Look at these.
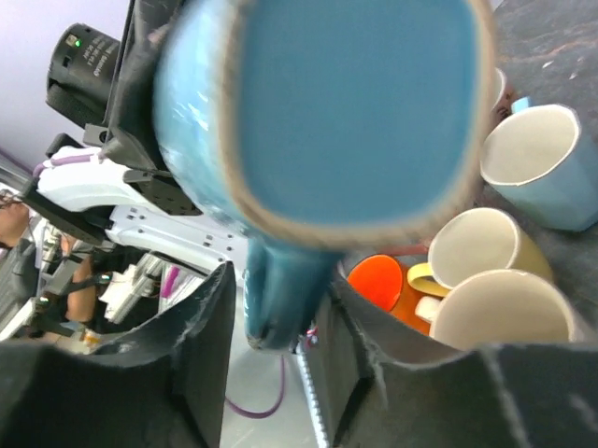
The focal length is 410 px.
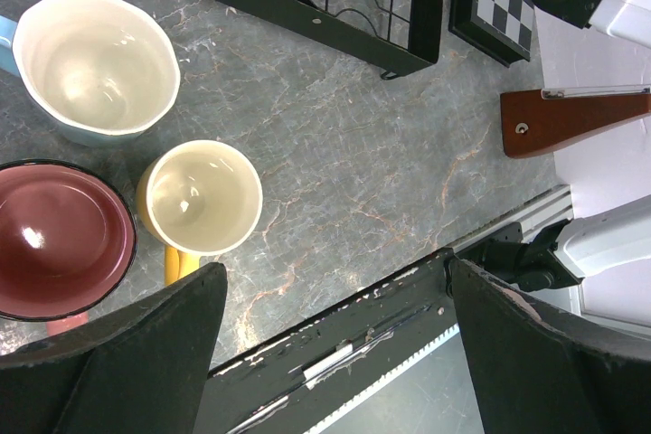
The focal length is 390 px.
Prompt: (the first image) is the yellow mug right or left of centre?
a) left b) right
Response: b

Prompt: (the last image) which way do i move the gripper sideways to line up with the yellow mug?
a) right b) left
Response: b

